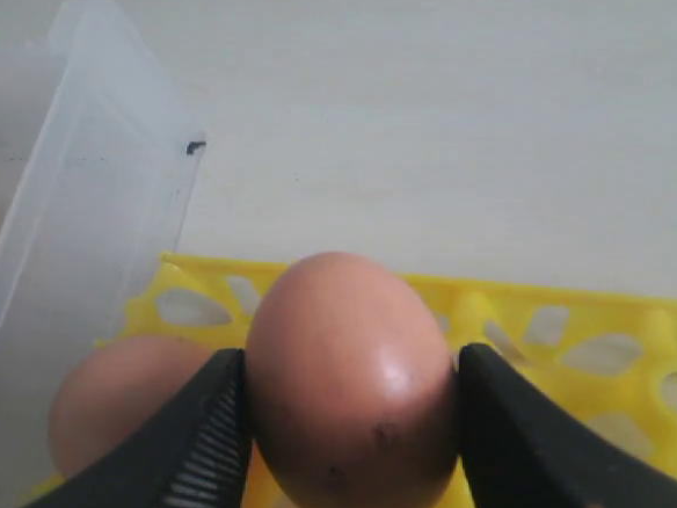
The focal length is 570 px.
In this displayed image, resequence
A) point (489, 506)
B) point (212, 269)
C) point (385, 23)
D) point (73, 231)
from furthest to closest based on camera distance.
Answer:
point (385, 23) > point (73, 231) > point (212, 269) > point (489, 506)

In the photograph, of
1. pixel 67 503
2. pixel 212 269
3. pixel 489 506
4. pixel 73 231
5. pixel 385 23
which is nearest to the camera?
pixel 67 503

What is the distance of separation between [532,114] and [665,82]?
0.168 feet

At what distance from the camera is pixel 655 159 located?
0.206m

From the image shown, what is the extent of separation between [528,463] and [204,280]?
0.122 metres

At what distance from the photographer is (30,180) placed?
7.40 inches

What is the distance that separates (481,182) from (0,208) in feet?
0.638

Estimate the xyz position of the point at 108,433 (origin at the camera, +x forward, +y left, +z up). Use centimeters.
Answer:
(12.5, 4.9, -3.8)

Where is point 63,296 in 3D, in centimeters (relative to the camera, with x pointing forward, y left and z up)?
(20.7, 9.8, -1.5)

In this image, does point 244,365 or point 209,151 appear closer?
point 244,365

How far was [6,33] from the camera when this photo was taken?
282 mm

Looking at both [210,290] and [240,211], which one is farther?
[240,211]

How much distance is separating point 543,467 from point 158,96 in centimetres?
22.8

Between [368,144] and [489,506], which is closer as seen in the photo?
[489,506]

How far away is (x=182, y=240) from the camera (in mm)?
222

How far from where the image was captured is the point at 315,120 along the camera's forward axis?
0.771 ft

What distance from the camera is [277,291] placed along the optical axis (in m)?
0.112

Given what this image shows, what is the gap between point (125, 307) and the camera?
0.175 metres

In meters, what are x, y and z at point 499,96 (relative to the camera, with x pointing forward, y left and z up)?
(0.226, -0.064, 0.063)

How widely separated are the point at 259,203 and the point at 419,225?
6.3cm

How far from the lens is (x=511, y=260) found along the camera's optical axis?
199 millimetres

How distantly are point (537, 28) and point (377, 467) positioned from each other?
0.674 feet

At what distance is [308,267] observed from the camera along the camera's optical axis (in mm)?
113
